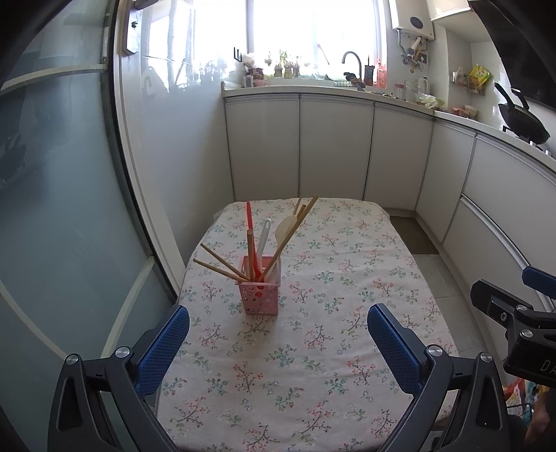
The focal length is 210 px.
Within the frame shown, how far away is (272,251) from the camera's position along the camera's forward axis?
576 millimetres

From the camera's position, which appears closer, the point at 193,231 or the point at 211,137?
the point at 193,231

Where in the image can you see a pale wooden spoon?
(285, 226)

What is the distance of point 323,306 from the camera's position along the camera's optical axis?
0.431 meters

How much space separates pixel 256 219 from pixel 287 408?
55.5 centimetres

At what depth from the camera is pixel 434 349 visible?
0.200 feet

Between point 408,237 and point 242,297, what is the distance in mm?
1150

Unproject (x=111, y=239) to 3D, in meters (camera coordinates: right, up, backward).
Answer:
(-0.263, 0.008, -0.259)

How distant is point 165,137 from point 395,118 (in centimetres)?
111.9

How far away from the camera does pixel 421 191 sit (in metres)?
1.131

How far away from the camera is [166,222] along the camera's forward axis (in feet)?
1.322

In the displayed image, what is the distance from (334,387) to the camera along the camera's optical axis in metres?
0.294

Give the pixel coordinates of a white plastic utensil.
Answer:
(263, 235)

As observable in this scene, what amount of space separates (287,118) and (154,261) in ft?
3.184

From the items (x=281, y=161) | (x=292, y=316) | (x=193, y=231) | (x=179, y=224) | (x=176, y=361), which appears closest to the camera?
(x=176, y=361)

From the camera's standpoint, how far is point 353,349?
0.349 metres

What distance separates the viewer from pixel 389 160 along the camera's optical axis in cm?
106.0

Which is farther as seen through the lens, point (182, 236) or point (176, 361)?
point (182, 236)

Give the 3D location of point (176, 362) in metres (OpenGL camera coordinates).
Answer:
(-0.190, -0.219, -0.321)
